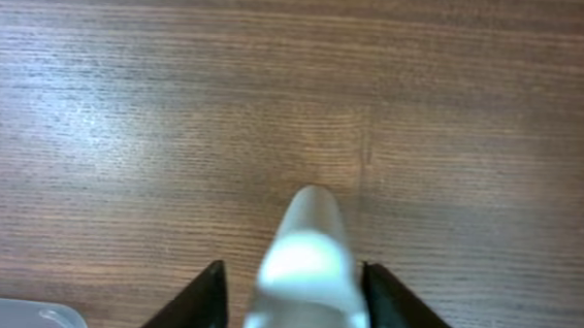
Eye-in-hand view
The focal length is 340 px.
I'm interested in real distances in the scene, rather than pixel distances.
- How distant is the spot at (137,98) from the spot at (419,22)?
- roughly 15.3 centimetres
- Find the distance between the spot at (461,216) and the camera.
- roughly 17.4 centimetres
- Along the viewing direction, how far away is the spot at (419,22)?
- roughly 16.7 centimetres
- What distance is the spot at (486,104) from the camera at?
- roughly 16.8 centimetres
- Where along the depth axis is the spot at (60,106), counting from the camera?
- roughly 18.3 centimetres
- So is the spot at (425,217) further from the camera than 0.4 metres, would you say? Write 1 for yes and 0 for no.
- 0
